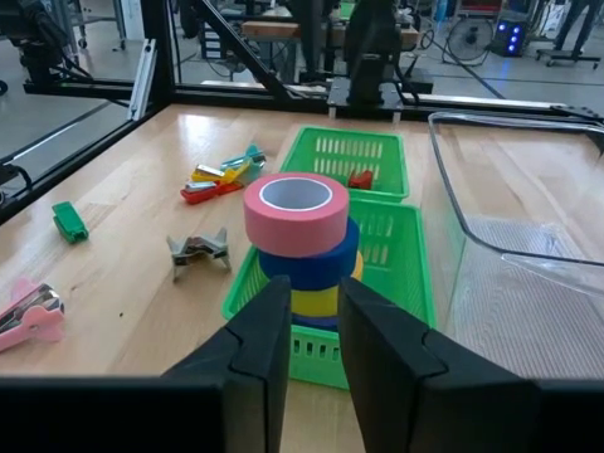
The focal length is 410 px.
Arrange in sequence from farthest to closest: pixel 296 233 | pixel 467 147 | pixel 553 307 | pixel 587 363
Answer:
pixel 467 147
pixel 553 307
pixel 587 363
pixel 296 233

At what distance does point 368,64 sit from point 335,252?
1.706 feet

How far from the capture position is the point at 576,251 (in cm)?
38.5

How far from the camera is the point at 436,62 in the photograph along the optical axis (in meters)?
4.524

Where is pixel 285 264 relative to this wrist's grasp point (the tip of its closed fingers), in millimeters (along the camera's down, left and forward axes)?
(3, 14, 119)

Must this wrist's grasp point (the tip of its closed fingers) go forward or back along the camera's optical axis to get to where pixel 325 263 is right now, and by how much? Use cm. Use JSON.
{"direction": "forward", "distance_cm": 11.8}

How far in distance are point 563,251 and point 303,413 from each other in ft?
0.973

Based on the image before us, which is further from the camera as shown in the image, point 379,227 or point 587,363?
point 379,227

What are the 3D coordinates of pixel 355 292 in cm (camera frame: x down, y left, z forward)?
(1.5, -1.2, 9.5)

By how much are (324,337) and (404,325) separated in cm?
14.1

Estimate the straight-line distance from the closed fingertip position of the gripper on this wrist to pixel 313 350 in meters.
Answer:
0.122

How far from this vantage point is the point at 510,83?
4.292 metres

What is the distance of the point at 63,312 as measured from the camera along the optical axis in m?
0.260

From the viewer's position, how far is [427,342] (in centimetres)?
7.0

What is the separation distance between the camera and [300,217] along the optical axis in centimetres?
21.5

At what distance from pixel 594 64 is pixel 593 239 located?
19.485ft

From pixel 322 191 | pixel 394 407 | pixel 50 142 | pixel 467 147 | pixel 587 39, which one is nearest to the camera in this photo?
pixel 394 407

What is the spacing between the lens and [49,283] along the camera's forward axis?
1.002 ft

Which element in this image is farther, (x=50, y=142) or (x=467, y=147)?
(x=50, y=142)

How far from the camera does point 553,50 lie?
4.862 metres

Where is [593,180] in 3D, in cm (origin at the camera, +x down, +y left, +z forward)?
(-5.7, -36.1, 52.2)

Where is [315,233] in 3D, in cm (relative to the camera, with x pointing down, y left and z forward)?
(0.4, -0.7, 21.7)

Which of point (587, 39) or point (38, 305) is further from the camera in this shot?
point (587, 39)

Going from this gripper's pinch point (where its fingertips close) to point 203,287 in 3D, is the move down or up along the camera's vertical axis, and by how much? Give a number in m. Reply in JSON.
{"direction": "down", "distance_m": 0.029}

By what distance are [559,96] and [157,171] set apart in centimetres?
450.2

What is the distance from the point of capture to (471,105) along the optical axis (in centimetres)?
74.3

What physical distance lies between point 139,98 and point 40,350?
50.8cm
